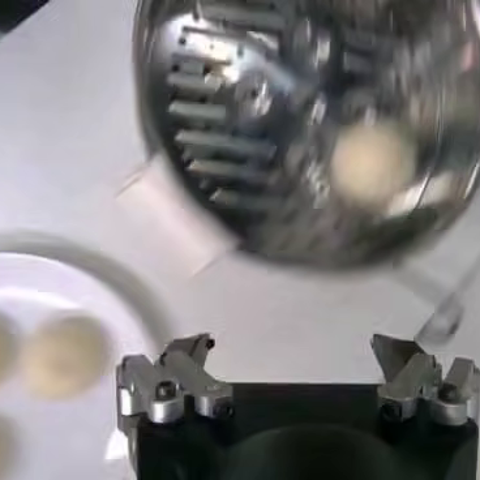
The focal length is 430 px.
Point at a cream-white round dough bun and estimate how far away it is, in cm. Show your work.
Location: (65, 358)
Opposite edges: (66, 317), (66, 397)
Span in the image = 397 - 317 = 80 px
Actual span ≈ 8.6 cm
Depth = focal length * actual span / span in the image = 430 * 8.6 / 80 = 46.2 cm
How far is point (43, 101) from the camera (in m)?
0.45
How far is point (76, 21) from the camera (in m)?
0.46
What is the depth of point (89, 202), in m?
0.46
